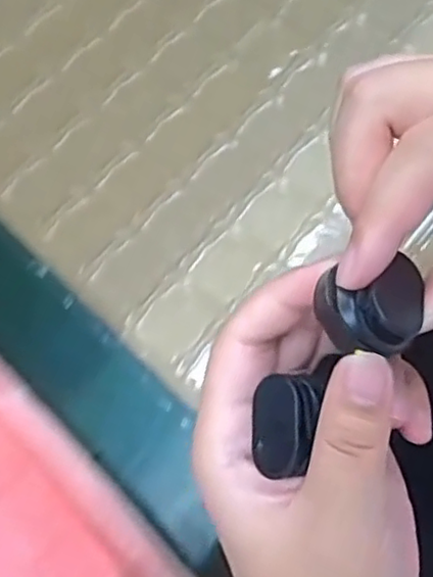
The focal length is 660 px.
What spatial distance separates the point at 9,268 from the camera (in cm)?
38.3

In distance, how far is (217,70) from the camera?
0.383 m

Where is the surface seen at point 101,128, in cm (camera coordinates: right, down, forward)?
(-6.5, -9.5, 38.7)

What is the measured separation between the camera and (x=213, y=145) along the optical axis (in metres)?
0.371

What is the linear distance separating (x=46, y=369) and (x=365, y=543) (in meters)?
0.216

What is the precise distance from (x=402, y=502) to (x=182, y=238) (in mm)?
176

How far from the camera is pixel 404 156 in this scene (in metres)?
0.167

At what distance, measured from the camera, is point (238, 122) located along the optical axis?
0.376 m

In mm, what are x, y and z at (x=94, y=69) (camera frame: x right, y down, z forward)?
(-72, -133, 396)

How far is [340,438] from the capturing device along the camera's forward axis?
191mm

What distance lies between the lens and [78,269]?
1.230 ft

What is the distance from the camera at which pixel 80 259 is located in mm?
375

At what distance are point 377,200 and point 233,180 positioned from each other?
0.659ft

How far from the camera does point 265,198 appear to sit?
14.29 inches

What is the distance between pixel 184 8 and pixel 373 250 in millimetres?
280

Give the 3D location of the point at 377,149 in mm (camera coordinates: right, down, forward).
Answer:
(45, -39, 178)
